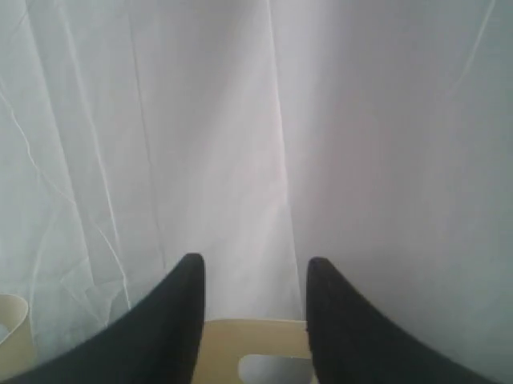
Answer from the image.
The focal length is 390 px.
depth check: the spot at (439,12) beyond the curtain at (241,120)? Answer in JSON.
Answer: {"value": false}
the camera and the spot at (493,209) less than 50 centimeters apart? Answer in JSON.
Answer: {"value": true}
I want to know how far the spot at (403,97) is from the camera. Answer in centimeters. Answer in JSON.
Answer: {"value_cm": 37.2}
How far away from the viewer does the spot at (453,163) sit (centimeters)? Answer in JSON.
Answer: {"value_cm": 37.9}
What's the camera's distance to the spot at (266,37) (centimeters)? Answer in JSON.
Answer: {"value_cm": 38.6}
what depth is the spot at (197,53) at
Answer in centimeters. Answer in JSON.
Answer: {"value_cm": 40.5}
